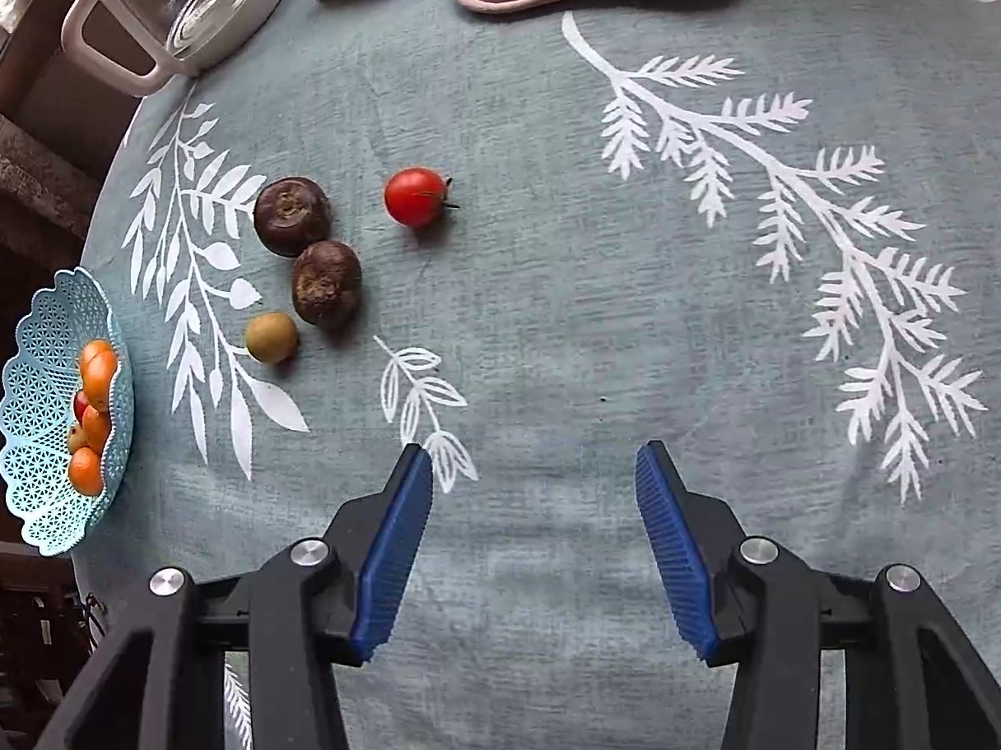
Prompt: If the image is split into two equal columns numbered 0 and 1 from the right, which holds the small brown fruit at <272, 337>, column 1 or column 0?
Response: Column 1

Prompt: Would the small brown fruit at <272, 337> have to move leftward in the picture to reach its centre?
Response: No

